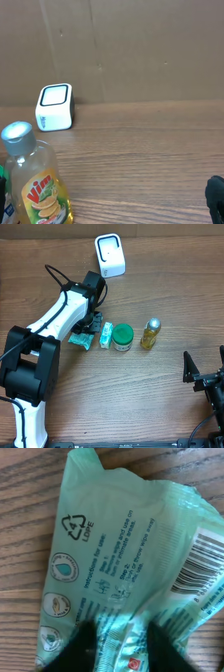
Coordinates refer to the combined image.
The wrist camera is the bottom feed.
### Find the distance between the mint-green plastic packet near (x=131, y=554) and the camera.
0.075 meters

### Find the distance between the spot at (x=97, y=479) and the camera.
0.076 meters

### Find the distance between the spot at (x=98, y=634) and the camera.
0.090 meters

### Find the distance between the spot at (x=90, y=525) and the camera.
0.073 meters

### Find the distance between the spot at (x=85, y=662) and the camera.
0.072 meters

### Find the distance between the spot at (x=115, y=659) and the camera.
0.095 meters

